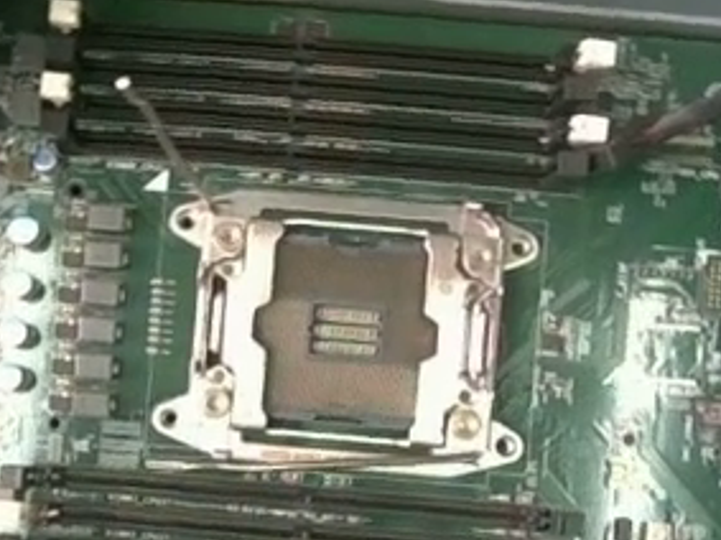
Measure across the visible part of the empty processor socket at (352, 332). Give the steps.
Actual size ≈ 8.4 cm
Opposite edges: (196, 322), (498, 342)
Size in the image = √((498 − 196)² + (342 − 322)²) = 303 px
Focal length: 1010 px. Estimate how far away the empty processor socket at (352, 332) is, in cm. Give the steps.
Depth = focal length × actual size / size in the image = 1010 × 8.4 / 303 = 28.0 cm
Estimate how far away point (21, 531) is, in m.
0.272
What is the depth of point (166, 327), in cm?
28.4
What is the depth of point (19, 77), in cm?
28.6
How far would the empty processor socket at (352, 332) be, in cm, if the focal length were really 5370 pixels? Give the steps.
Depth = focal length × actual size / size in the image = 5370 × 8.4 / 303 = 148.9 cm
